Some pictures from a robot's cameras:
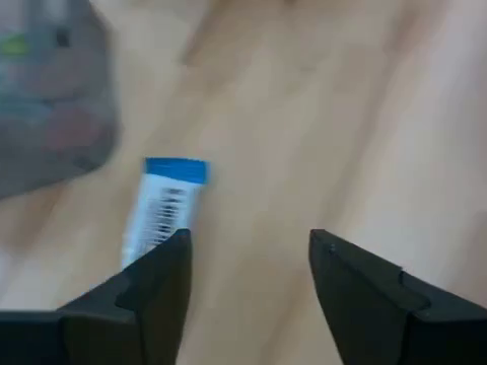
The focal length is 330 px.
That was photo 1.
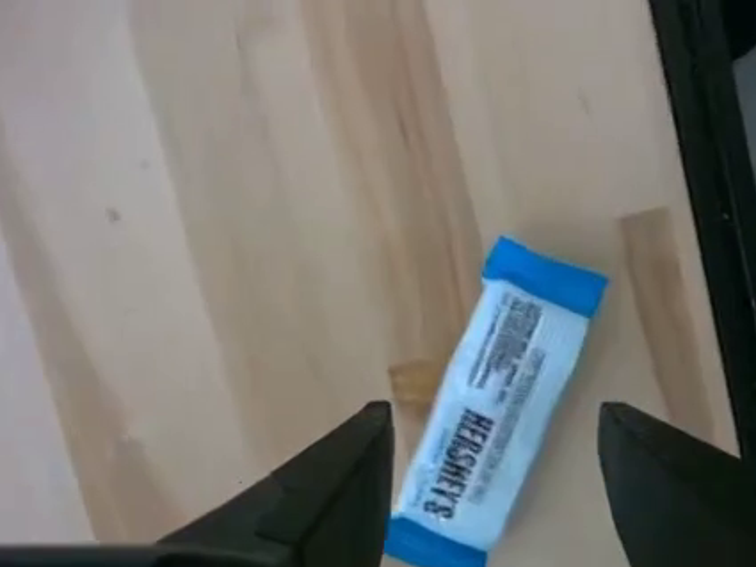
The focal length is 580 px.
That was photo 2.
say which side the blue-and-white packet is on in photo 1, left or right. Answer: left
